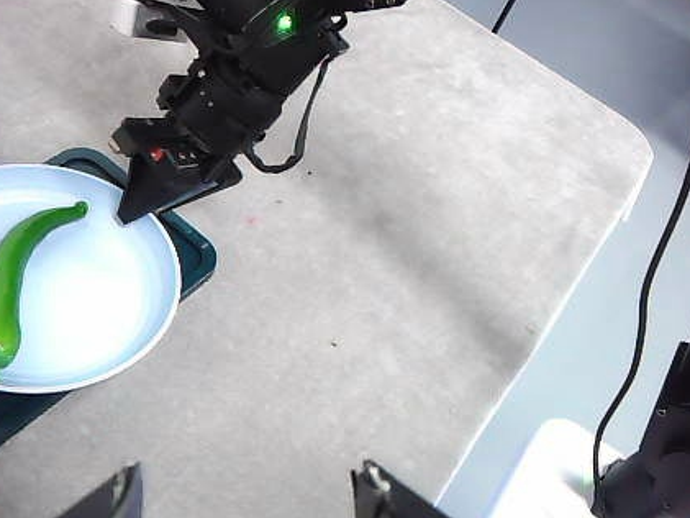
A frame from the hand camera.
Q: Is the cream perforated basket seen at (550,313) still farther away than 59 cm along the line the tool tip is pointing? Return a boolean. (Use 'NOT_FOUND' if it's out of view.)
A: NOT_FOUND
Q: Locate a plate and estimate the distance from the camera (centimeters). (Use 'NOT_FOUND' if it's out of view.)
A: (102,295), 54.9 cm
